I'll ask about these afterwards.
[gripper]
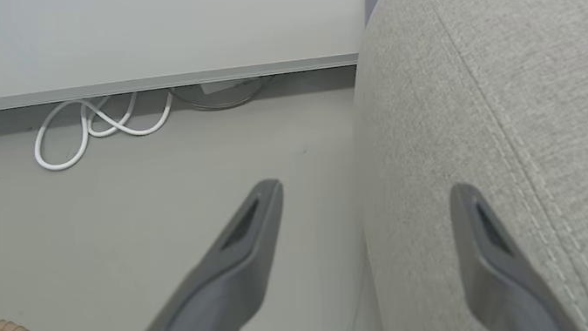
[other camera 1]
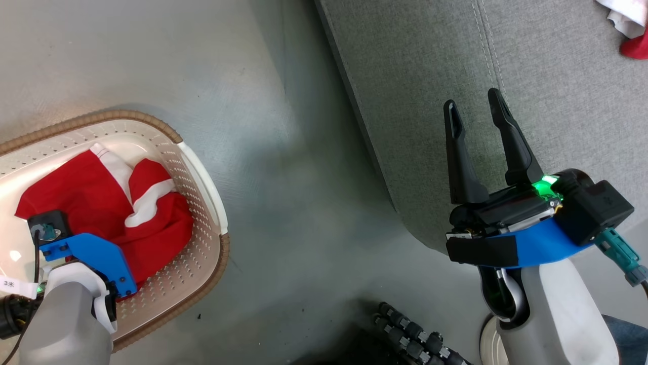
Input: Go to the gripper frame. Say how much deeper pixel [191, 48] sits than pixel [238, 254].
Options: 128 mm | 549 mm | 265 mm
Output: 549 mm
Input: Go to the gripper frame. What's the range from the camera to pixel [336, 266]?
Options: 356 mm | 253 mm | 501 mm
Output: 501 mm
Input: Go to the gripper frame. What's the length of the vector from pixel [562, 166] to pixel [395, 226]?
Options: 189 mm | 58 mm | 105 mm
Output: 105 mm
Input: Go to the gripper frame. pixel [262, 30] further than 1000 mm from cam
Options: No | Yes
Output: No
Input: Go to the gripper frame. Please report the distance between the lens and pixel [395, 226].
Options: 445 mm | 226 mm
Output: 226 mm
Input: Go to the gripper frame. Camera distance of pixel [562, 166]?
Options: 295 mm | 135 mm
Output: 135 mm
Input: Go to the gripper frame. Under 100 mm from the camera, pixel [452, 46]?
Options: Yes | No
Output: No
